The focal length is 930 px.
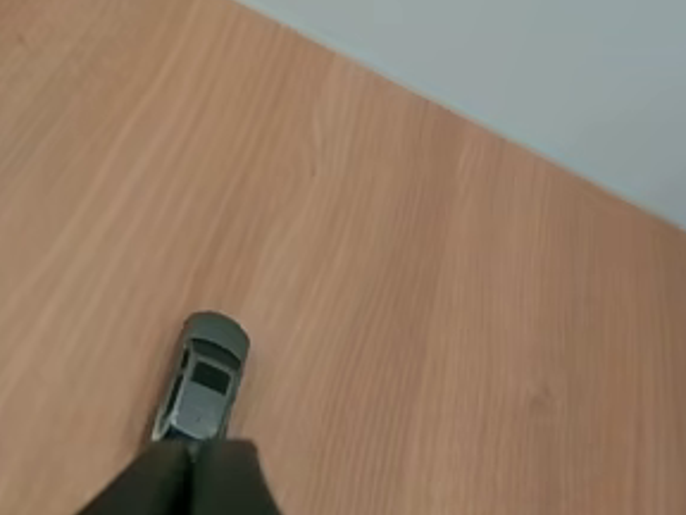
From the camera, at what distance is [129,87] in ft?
1.401

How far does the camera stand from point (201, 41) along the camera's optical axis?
466 millimetres

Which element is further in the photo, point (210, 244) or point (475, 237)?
point (475, 237)

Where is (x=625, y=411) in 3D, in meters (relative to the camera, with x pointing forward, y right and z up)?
(0.446, 0.133, -0.073)

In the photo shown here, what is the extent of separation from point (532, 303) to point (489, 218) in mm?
52

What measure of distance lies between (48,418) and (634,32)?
0.339m

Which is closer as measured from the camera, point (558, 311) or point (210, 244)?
point (210, 244)

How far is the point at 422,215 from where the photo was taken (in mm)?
463

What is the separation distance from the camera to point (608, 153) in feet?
1.733

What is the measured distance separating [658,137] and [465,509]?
0.825 ft

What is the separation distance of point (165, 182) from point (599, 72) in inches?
9.45

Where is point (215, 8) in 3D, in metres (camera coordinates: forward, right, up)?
(0.486, -0.068, 0.133)

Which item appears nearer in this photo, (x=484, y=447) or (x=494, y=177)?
(x=484, y=447)

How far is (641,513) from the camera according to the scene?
0.413 meters

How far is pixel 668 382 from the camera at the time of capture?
471 mm

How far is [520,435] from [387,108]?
0.624ft

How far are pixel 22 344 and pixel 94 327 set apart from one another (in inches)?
1.09

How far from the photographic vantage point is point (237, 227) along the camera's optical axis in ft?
1.331

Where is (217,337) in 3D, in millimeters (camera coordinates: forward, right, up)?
(350, -48, -30)

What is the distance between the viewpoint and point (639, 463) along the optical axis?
1.411ft

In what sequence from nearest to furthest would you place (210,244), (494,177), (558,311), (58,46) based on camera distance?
(210,244) → (58,46) → (558,311) → (494,177)

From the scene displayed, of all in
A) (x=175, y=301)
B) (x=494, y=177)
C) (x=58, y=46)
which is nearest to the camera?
(x=175, y=301)

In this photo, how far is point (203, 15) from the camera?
0.479 m
